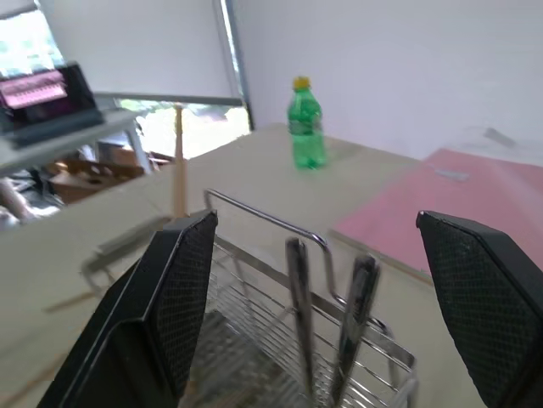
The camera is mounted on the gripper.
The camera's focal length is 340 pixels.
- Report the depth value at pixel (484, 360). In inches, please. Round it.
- 3in
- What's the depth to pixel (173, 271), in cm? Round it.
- 7cm
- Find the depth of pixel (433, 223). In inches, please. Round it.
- 4in
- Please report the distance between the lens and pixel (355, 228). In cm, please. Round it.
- 45cm
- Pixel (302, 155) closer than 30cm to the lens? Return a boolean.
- false
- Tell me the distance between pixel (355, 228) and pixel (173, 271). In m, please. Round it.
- 0.40m
